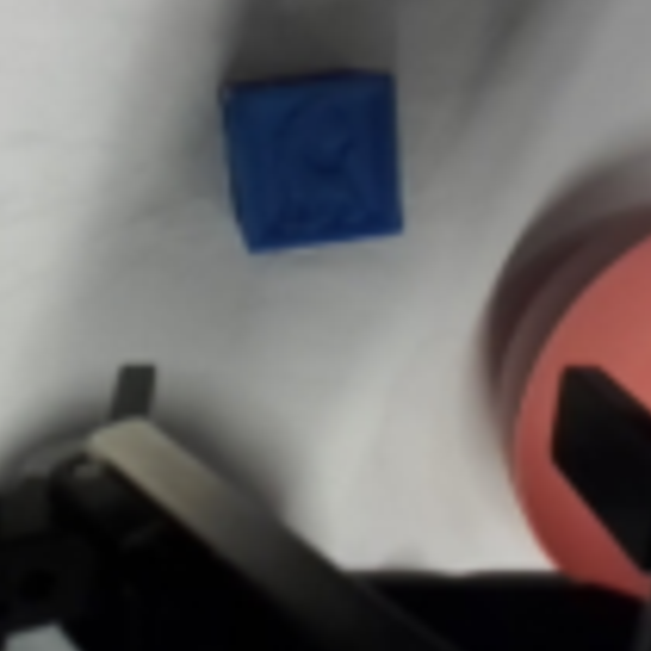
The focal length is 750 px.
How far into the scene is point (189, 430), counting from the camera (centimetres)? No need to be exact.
33 centimetres
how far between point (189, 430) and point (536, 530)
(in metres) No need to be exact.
0.14 metres
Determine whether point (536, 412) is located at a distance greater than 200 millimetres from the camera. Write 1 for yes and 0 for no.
1
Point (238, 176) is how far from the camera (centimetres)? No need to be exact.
27 centimetres
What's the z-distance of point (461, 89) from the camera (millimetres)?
306 millimetres
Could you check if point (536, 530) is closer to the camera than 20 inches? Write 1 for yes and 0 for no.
1
